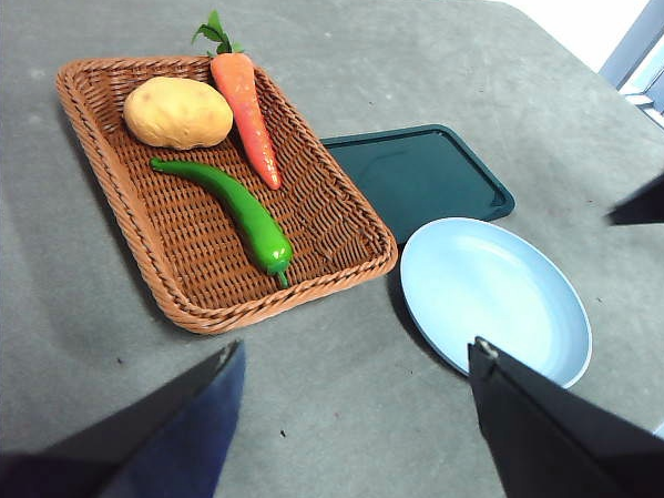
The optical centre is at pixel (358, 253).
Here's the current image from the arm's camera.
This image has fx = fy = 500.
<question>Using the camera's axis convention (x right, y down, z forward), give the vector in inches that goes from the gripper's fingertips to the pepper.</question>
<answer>(-4.3, -2.8, 11.6)</answer>
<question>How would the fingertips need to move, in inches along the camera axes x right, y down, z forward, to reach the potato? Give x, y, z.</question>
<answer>(-6.2, -5.9, 12.2)</answer>
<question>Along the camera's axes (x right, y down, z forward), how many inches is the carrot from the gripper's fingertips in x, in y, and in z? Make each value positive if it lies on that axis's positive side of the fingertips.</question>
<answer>(-4.0, -6.3, 13.7)</answer>
